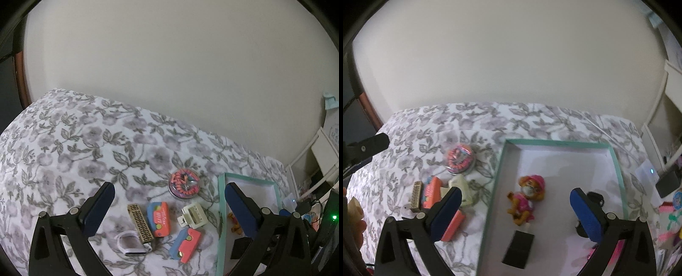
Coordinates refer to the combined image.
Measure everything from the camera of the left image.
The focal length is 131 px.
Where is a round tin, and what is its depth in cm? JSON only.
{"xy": [184, 186], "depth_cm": 26.9}
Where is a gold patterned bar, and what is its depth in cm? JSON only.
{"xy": [141, 223], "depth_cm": 19.7}
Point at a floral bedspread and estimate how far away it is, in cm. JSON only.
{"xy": [63, 149], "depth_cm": 27.5}
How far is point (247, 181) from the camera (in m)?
0.32
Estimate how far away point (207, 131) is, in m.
0.45
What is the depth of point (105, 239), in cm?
17.5
